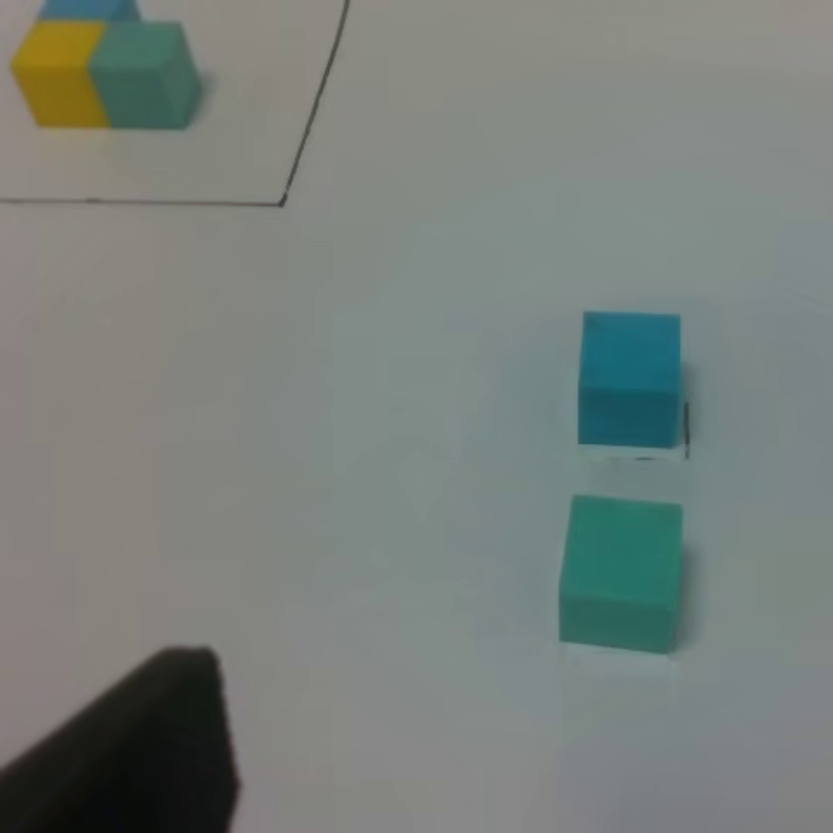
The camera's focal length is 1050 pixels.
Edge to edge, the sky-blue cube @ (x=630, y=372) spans 40 mm.
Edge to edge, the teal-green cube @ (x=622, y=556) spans 41 mm.
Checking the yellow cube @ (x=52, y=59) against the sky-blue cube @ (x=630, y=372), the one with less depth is the sky-blue cube.
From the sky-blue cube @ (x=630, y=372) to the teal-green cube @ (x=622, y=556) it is 82 mm.
